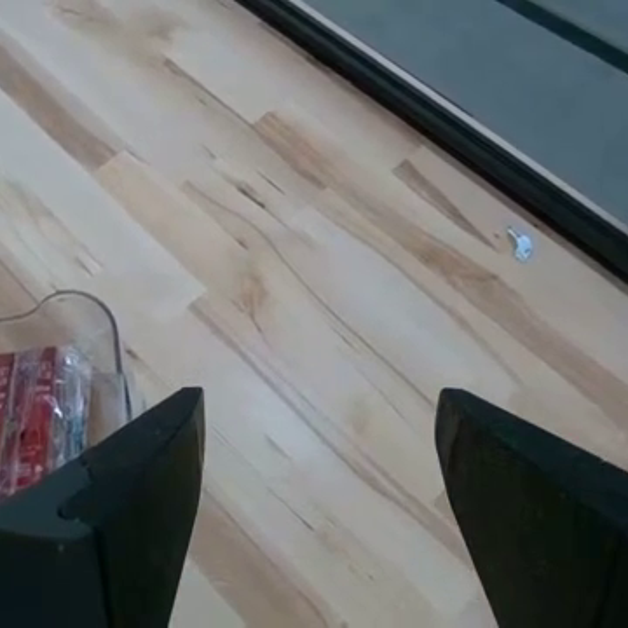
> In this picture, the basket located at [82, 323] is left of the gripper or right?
left
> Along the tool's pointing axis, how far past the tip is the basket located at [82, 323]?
291 millimeters
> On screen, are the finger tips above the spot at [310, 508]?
yes
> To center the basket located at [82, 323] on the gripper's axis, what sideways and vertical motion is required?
151 millimeters to the left, then 95 millimeters down
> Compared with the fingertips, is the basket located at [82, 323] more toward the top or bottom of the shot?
top
